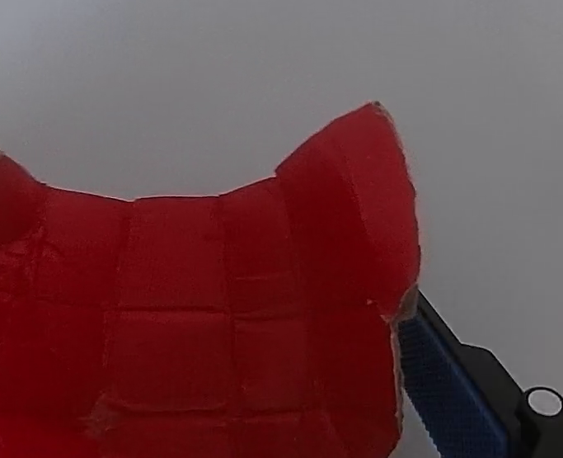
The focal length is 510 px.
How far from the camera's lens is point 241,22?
0.146m

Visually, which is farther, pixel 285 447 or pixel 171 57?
pixel 171 57

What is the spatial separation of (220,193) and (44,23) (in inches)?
3.13

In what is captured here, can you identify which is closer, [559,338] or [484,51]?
[559,338]

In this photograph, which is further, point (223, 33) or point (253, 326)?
point (223, 33)

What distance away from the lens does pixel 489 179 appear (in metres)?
0.144

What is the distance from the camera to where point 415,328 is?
0.100 meters

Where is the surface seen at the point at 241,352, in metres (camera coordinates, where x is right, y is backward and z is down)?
(-0.007, -0.103, 0.026)

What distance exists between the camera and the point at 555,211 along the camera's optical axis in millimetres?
145

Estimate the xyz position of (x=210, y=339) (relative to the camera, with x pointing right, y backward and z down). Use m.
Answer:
(-0.014, -0.104, 0.023)

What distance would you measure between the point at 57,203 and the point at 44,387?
0.041 m

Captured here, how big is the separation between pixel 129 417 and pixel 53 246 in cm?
4.0

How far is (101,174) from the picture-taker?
4.93 inches

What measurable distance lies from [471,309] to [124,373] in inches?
3.53

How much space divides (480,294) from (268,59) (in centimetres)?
9.1

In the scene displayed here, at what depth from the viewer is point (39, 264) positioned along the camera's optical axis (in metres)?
0.095

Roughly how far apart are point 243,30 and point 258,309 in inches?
3.44

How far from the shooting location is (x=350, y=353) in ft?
0.310

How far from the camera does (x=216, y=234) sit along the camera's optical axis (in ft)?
0.363

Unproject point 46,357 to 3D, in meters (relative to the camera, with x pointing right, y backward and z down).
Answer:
(-0.045, -0.092, 0.027)

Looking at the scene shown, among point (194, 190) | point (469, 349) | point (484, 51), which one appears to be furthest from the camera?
point (484, 51)

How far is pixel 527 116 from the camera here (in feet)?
0.504

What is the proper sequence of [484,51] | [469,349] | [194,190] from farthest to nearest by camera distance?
[484,51] → [194,190] → [469,349]
